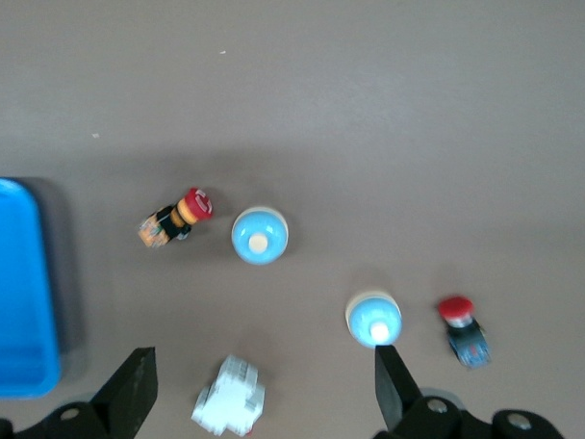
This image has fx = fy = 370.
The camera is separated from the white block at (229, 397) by 43.7 centimetres.
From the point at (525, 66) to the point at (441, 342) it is 32.6 centimetres.
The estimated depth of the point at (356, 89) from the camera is 39.4 centimetres.
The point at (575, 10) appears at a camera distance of 37.6 centimetres.
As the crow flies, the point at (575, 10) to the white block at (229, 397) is 55.8 centimetres.
